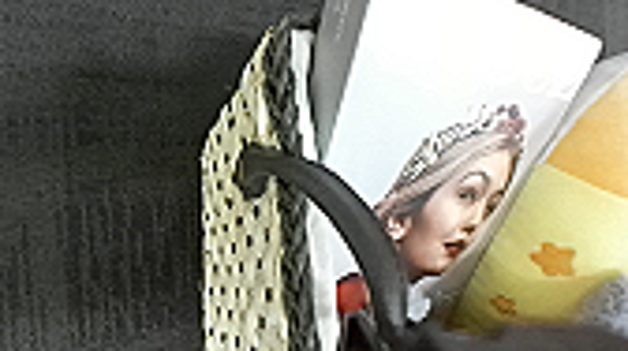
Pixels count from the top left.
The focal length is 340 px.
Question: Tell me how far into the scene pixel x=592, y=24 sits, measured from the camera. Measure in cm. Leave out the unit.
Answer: 83.8

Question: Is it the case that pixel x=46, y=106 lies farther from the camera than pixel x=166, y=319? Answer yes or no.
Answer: no

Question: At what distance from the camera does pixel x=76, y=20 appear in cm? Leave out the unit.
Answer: 32.7

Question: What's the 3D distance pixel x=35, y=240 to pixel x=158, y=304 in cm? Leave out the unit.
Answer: 13.4

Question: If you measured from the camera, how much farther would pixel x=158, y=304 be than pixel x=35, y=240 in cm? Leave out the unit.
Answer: 5.5

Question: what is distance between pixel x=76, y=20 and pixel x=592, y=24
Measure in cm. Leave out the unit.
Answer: 109.8

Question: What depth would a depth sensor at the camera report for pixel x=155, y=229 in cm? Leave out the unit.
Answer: 36.8

